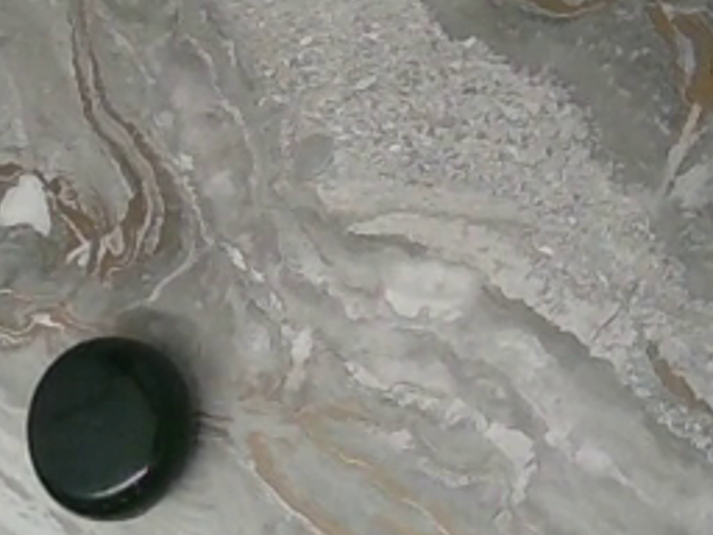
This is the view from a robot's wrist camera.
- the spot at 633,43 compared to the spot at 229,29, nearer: the spot at 633,43
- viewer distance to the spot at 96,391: 285 mm
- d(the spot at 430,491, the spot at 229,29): 140 mm
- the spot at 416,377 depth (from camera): 274 mm
